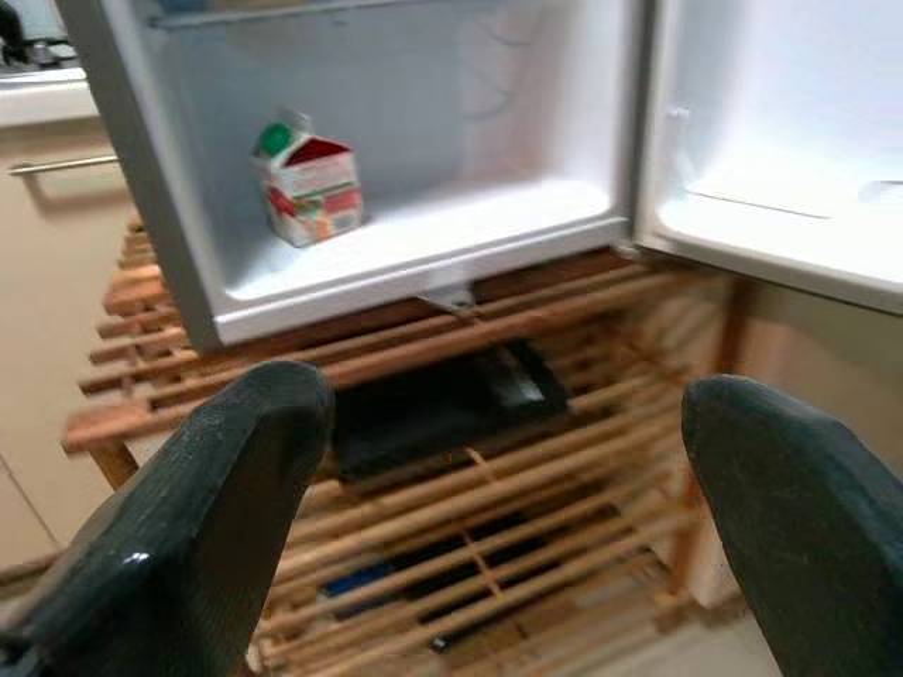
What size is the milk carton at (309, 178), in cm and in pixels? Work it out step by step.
Physical size ~ 10.5 cm
Opposite edges: (293, 114), (324, 239)
Apparent size = sqrt((324 - 293)**2 + (239 - 114)**2) = 129 px
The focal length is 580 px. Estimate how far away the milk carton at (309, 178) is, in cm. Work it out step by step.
Depth = focal length * physical size / apparent size = 580 * 10.5 / 129 = 47.2 cm
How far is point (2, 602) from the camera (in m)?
0.994
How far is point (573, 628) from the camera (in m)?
0.844
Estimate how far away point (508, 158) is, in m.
0.644
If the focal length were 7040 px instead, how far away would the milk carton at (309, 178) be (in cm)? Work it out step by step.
Depth = focal length * physical size / apparent size = 7040 * 10.5 / 129 = 573.0 cm
